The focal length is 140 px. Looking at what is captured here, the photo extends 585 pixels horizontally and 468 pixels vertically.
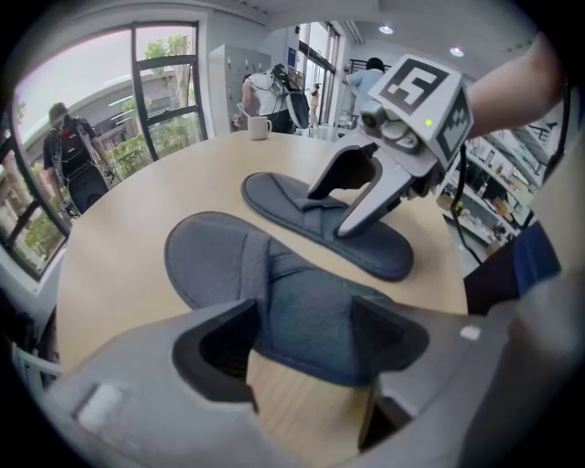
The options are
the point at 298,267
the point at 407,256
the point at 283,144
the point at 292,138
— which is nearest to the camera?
the point at 298,267

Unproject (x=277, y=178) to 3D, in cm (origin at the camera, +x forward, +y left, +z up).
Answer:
(20.7, 3.0, 8.2)

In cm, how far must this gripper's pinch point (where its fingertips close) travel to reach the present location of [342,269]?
4.2

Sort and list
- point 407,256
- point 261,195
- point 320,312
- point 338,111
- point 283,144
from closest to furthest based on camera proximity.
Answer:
point 320,312 < point 407,256 < point 261,195 < point 283,144 < point 338,111

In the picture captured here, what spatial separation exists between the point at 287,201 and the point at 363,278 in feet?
0.420

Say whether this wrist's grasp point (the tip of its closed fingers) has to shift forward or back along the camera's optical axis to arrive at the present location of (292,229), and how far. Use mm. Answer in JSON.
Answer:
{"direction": "forward", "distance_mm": 45}

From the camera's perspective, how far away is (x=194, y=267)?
94 mm

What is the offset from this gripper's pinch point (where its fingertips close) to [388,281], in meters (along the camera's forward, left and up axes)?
(0.007, -0.082, 0.004)

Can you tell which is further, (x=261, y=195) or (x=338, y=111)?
(x=338, y=111)

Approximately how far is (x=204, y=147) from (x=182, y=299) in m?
0.603

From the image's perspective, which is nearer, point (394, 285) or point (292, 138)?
point (394, 285)

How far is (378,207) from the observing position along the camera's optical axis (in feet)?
0.356

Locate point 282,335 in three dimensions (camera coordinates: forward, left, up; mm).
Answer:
(77, 9, -69)

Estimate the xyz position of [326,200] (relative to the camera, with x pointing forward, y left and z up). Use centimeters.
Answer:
(18.1, -4.1, 4.1)

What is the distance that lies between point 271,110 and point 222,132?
99.4cm

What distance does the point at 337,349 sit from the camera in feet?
0.236

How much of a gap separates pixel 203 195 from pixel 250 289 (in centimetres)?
19.5

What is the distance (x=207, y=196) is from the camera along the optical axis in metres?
0.200

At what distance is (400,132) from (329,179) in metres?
0.095

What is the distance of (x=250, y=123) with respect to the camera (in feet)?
1.482

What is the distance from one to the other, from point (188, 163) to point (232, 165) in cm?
18.4

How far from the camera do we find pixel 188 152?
0.420 metres

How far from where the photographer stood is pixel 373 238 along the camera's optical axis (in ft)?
0.488

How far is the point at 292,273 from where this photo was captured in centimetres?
10.4

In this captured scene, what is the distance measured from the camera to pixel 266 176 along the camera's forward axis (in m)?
0.210

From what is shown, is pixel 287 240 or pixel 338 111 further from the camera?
pixel 338 111

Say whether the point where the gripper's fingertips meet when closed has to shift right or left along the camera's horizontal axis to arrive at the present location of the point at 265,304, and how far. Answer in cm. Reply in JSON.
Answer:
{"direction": "left", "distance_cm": 3.0}
